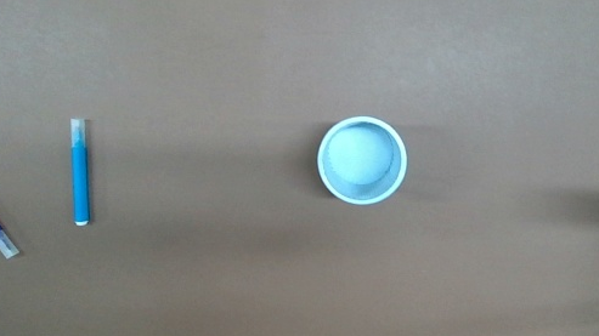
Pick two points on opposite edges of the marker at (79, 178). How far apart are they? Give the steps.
Real span ≈ 12.9 cm
Edge pixels: (77, 119), (82, 224)
Apparent span = √((82 - 77)² + (224 - 119)²) = 105 px
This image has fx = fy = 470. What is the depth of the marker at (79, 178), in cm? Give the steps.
Depth = focal length × real span / apparent span = 470 × 12.9 / 105 = 57.7 cm
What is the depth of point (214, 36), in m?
0.545
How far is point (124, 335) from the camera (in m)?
0.621
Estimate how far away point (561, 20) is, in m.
0.540
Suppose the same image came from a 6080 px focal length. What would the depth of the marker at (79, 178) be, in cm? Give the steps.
Depth = focal length × real span / apparent span = 6080 × 12.9 / 105 = 747.0 cm
